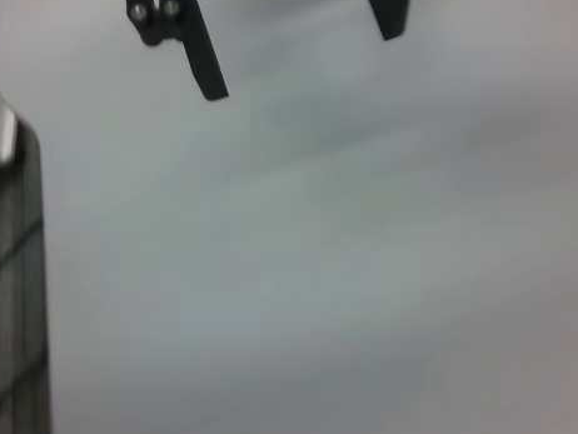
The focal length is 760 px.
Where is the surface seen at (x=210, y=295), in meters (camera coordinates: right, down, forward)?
(-0.034, 0.035, 0.332)

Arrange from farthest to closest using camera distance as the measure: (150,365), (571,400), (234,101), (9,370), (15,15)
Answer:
(9,370) > (15,15) > (234,101) > (150,365) > (571,400)

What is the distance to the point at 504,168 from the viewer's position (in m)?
0.327

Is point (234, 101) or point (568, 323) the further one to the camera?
point (234, 101)

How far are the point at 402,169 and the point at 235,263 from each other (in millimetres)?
86

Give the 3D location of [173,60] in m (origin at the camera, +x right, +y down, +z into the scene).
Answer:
(-0.064, -0.087, 0.419)

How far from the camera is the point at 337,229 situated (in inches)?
13.11

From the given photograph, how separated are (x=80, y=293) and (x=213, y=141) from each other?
0.322ft

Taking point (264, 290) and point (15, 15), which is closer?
point (264, 290)

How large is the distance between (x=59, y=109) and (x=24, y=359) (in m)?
0.962

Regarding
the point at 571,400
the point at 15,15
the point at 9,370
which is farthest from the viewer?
the point at 9,370

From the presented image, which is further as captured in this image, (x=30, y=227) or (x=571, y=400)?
(x=30, y=227)

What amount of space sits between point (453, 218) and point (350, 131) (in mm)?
69

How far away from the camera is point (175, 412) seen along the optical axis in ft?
1.011

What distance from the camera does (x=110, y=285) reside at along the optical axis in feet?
1.147

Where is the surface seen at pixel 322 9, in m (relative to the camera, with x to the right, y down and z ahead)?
(0.018, -0.112, 0.409)

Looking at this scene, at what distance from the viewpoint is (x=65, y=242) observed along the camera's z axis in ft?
1.216

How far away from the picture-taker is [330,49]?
0.391 meters

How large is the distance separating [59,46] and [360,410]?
291 mm

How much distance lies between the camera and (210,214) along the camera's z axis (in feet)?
1.167

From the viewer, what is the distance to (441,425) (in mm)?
278

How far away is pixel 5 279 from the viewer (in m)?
1.382

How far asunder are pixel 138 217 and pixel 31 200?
3.852 ft
